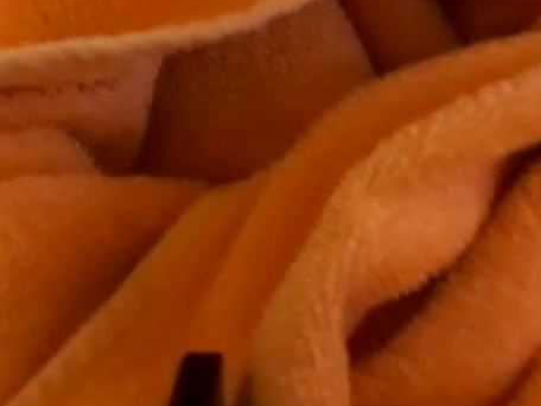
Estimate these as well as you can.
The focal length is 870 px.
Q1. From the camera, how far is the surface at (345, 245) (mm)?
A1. 150 millimeters

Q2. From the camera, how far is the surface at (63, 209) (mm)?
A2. 181 millimeters

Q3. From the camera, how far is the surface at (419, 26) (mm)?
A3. 218 millimeters

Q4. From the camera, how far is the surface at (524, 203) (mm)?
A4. 165 millimeters

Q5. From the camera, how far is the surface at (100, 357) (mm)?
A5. 171 millimeters

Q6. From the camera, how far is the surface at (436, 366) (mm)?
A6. 163 millimeters

